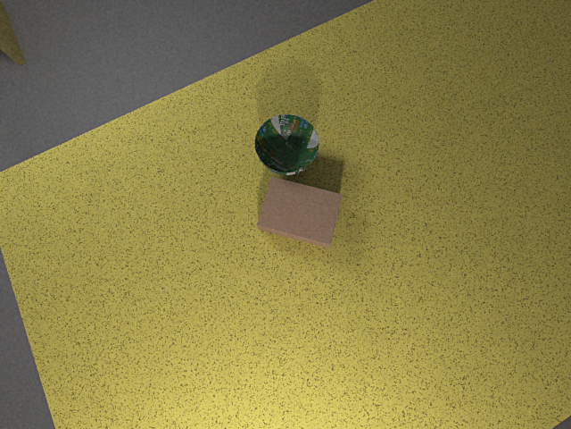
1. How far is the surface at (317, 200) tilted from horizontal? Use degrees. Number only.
0
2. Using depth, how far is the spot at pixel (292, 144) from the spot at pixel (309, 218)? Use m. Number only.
0.221
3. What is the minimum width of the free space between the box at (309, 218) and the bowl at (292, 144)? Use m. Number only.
0.009
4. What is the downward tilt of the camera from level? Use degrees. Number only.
76
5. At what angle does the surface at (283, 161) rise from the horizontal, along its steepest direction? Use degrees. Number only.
1
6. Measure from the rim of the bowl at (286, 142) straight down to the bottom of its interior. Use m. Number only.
0.076
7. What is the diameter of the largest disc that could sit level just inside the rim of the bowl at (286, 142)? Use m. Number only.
0.152
